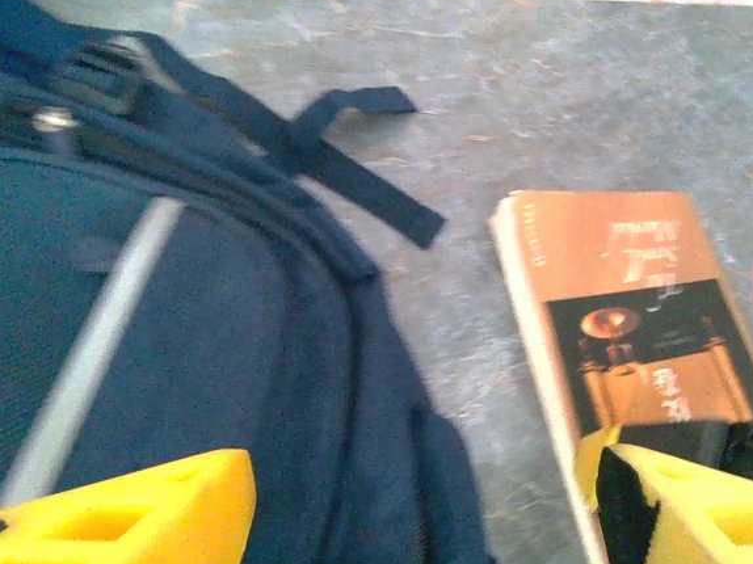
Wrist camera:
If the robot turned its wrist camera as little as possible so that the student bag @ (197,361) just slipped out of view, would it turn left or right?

right

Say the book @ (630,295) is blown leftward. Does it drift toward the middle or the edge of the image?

the middle

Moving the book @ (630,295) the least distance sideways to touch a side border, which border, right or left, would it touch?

right

